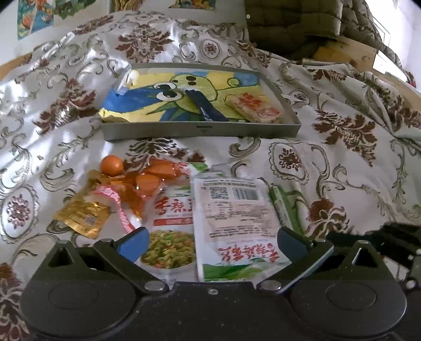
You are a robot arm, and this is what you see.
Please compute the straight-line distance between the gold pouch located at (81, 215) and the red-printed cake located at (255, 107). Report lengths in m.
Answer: approximately 0.345 m
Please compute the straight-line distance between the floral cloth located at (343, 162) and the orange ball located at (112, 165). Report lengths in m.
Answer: approximately 0.357 m
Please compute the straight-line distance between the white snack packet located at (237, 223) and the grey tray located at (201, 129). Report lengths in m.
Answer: approximately 0.175 m
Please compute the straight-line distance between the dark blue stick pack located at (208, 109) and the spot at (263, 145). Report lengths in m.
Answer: approximately 0.125 m
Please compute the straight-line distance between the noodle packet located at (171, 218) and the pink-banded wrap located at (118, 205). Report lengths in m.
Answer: approximately 0.055 m
